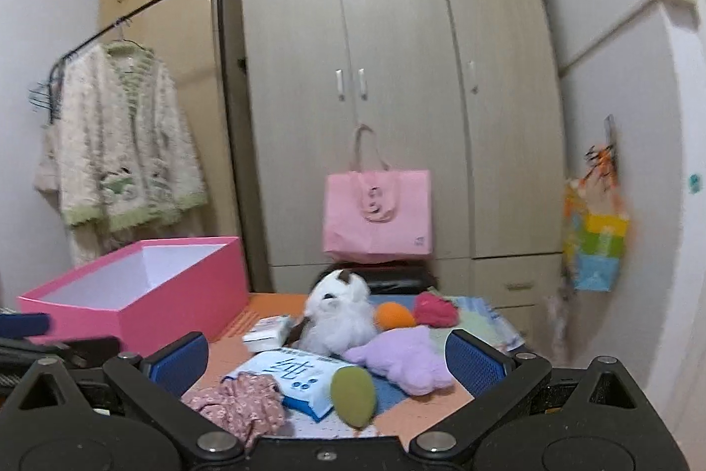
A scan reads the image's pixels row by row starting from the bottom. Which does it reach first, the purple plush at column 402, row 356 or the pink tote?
the purple plush
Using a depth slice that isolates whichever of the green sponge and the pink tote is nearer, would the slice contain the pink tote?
no
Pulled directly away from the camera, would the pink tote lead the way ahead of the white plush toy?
yes
